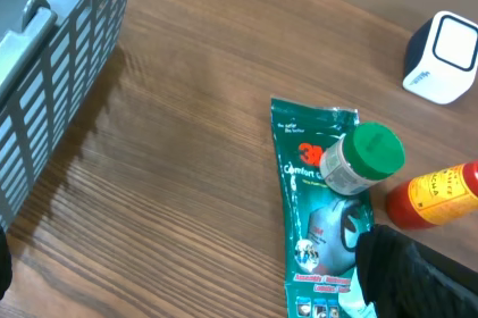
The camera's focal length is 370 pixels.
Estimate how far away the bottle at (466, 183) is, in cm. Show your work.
Actual span ≈ 4.9 cm
Endpoints: (461, 165), (474, 209)
Span in the image = √((474 - 461)² + (209 - 165)²) = 46 px
Depth = focal length × actual span / span in the image = 370 × 4.9 / 46 = 39.4 cm
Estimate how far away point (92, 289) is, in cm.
37.3
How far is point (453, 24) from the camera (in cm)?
58.8
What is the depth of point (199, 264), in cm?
40.7
